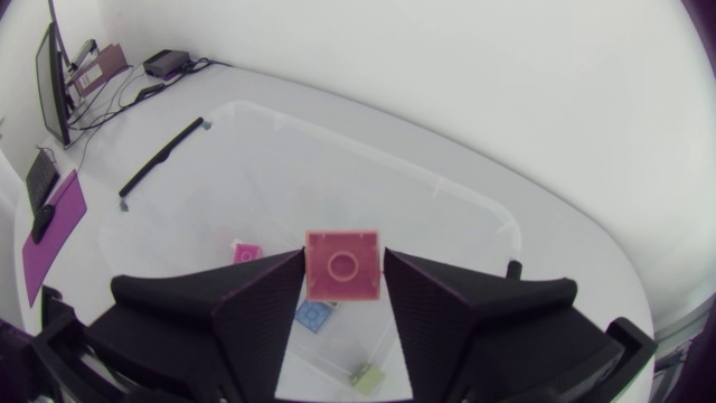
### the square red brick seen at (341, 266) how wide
3.6 centimetres

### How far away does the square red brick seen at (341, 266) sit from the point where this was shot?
12.2 centimetres

